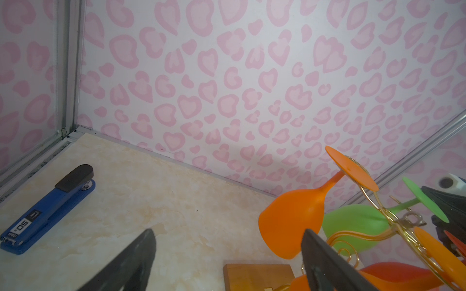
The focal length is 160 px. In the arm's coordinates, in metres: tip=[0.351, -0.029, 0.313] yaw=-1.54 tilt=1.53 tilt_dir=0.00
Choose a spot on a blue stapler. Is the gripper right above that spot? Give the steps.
Blue stapler: at (47, 208)
Going straight down, the gripper lands: below the picture
Offset right in the picture ~ -0.202 m
Offset up in the picture ~ 0.132 m
Picture right, in the arm's axes = (cos(yaw), sin(yaw)) = (cos(-1.54), sin(-1.54)) = (0.031, -1.000)
Picture up, in the arm's axes = (-sin(yaw), cos(yaw)) = (1.000, 0.031)
Move = offset right * picture right + offset up * picture up = -0.202 * (0.031, -1.000) + 0.132 * (1.000, 0.031) = (0.126, 0.206) m
New position = tip + move = (0.351, -0.029) + (0.126, 0.206) = (0.477, 0.177) m
Length of the move = sqrt(0.126**2 + 0.206**2) = 0.241 m
Lined up (within 0.02 m)? 0.241 >= 0.02, so no
